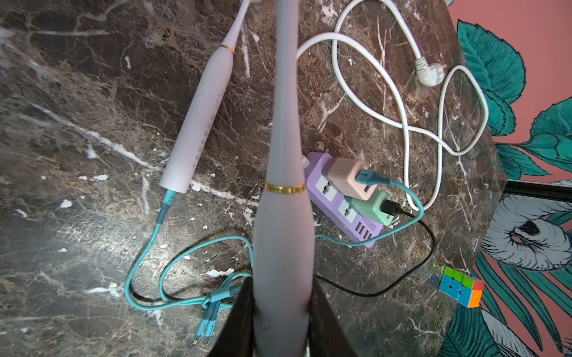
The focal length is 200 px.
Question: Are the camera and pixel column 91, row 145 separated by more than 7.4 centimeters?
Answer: Yes

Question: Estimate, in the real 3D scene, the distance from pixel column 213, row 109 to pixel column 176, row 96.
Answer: 3.9 centimeters

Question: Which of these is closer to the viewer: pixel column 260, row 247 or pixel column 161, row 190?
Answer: Pixel column 260, row 247

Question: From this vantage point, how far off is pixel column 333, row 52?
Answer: 26.2 centimeters

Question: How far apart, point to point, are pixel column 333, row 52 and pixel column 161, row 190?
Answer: 25.5 centimeters

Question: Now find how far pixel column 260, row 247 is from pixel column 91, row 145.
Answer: 18.8 centimeters

